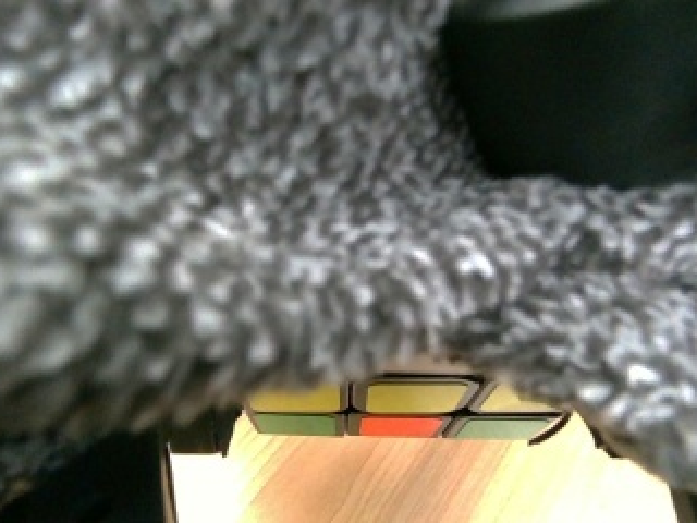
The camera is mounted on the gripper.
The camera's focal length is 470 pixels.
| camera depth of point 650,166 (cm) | 4 |
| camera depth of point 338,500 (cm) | 15 |
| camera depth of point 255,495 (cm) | 15 |
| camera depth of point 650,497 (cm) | 15 |
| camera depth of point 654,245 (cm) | 4 |
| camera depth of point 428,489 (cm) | 15 |
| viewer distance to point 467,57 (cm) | 4 |
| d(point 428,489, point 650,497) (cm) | 7 |
